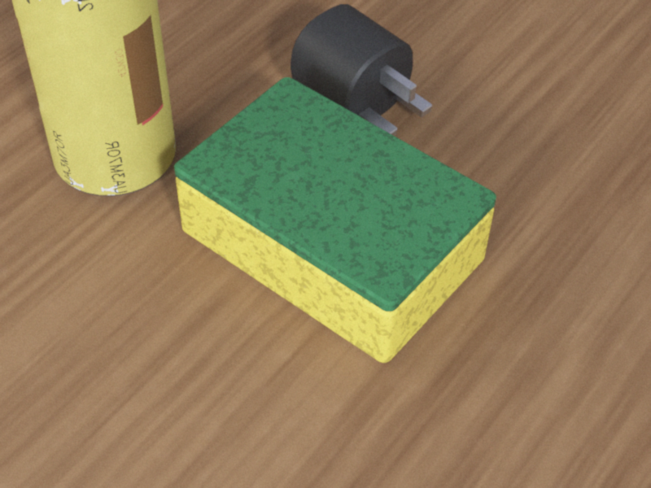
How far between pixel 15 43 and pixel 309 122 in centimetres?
17.5

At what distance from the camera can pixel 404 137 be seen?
0.494 metres

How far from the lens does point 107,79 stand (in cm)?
41.4

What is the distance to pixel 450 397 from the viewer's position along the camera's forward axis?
16.03 inches

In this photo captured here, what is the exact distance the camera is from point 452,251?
16.16 inches

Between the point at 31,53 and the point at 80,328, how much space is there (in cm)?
10.6

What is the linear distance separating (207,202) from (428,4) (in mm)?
193

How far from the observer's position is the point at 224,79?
0.517 m

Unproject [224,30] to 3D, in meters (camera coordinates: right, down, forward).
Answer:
(-0.050, -0.105, 0.539)

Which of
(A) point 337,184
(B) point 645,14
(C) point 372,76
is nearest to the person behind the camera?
(A) point 337,184

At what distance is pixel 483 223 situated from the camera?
42.2 cm

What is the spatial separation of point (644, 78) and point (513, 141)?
0.261 feet

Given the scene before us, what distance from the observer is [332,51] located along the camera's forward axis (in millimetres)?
475

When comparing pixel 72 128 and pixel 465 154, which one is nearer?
pixel 72 128

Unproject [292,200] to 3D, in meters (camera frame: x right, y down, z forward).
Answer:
(-0.012, -0.016, 0.416)

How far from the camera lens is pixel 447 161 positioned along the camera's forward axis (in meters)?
0.484

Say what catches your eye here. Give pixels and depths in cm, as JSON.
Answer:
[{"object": "sponge", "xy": [335, 215], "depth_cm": 41.1}]

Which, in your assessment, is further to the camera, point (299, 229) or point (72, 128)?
point (72, 128)
